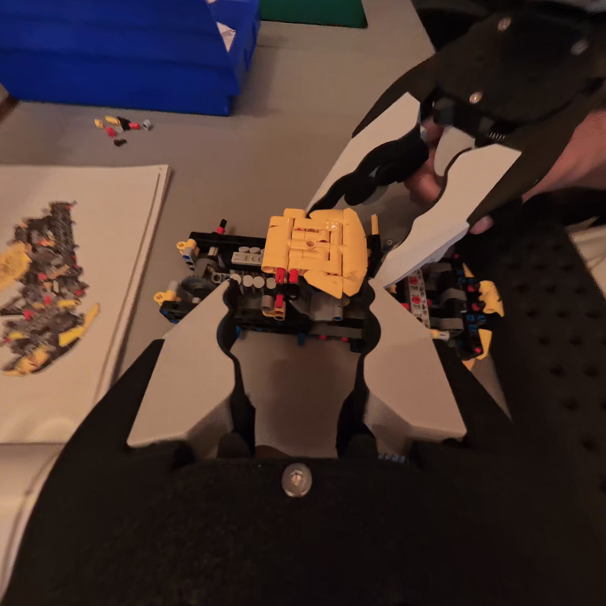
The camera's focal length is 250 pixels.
Can you tell how far the yellow panel assembly at [314, 249] is from the camera?
Answer: 6.1 inches
which is nearer, the black technic chassis at [295, 323] or the open instruction book at [98, 262]
Answer: the black technic chassis
how far is it the yellow panel assembly at [314, 249] to the open instruction book at [98, 262]
Answer: 7.5 inches
